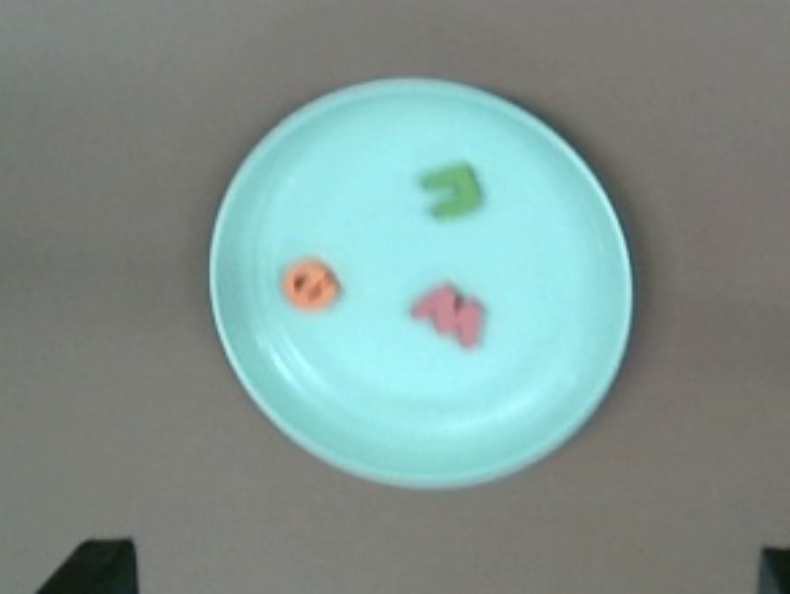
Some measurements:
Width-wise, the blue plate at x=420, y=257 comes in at 19.8 centimeters.
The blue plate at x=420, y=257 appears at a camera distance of 51.0 centimeters.
